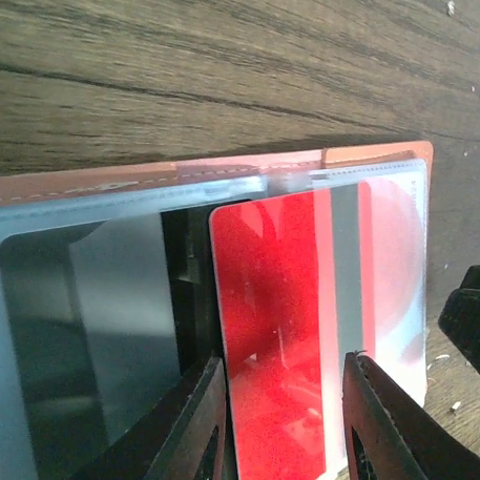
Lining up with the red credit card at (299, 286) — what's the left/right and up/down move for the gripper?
Right by 0.2 in / up by 0.5 in
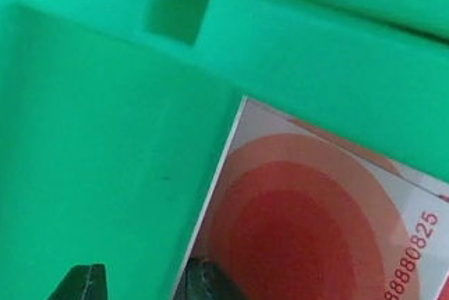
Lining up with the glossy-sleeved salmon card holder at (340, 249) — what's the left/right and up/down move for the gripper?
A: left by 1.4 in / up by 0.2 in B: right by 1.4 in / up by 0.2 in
B
